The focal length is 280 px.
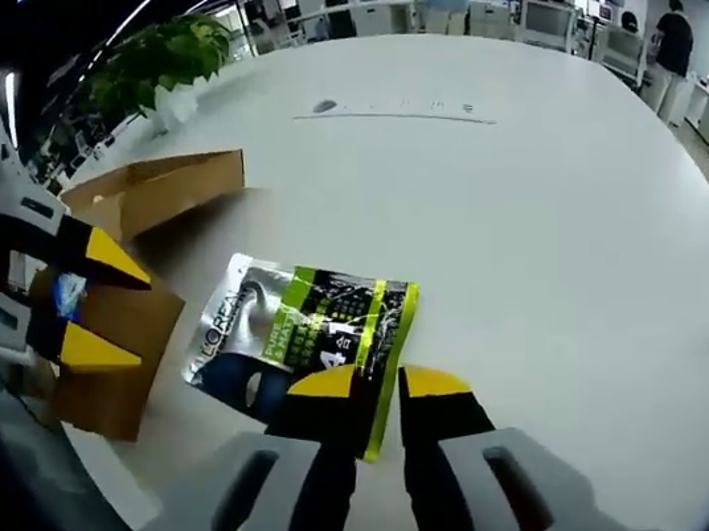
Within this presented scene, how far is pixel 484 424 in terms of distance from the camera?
64 millimetres

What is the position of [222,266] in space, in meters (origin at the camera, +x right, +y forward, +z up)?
(-0.121, 0.236, -0.002)

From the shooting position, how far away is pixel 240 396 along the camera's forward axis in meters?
0.167

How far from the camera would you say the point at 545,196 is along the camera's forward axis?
20.7 cm

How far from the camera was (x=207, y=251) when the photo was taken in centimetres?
25.1

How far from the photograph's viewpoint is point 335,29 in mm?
3224

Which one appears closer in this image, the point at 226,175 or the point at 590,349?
the point at 590,349

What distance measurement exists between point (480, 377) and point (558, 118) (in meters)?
0.368

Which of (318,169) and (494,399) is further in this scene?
(318,169)

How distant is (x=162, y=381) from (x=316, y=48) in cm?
91.7

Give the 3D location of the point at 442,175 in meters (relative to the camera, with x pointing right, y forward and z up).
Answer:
(0.082, 0.244, 0.085)

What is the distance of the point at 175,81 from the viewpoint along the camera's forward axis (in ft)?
1.342

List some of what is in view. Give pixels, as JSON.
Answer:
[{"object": "box", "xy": [115, 398]}]

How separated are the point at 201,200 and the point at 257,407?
17.8cm

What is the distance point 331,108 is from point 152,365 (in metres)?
0.393

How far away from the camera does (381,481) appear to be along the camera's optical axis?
126 millimetres

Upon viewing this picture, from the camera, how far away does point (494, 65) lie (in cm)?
40.2

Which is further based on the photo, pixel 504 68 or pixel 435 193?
pixel 504 68
